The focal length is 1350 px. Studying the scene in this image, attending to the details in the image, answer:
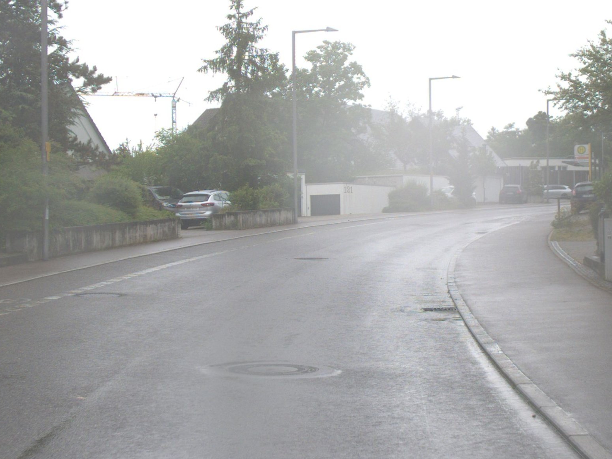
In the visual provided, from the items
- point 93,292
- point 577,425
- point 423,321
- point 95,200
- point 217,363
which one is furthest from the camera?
point 95,200

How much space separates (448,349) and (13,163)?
17469 millimetres

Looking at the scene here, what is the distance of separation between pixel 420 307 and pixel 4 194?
39.9ft

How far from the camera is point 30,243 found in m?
29.1

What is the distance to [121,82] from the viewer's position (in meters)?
38.0

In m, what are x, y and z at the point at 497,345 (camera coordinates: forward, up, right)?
(14.46, -1.24, 2.05)

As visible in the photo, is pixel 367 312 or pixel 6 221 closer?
pixel 367 312

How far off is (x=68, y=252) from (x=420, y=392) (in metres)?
20.8

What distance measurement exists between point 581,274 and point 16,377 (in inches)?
600

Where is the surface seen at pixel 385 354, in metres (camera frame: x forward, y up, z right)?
(14.04, -1.29, 0.82)

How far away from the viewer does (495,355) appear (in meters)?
14.0

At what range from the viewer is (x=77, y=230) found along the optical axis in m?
31.8

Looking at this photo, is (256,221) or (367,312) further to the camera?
(256,221)

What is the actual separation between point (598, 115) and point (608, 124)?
1.31 ft

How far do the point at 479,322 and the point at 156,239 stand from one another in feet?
73.7

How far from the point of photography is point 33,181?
97.2 ft

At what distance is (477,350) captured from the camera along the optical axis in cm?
1447

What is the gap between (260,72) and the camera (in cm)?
5914

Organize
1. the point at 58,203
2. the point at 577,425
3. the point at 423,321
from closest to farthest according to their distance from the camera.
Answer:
the point at 577,425, the point at 423,321, the point at 58,203

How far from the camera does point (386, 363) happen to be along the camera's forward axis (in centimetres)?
1337

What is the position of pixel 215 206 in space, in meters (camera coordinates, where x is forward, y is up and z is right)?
(52.42, 0.89, -3.50)

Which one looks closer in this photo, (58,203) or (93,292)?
(93,292)

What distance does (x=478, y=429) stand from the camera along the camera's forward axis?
31.0 ft
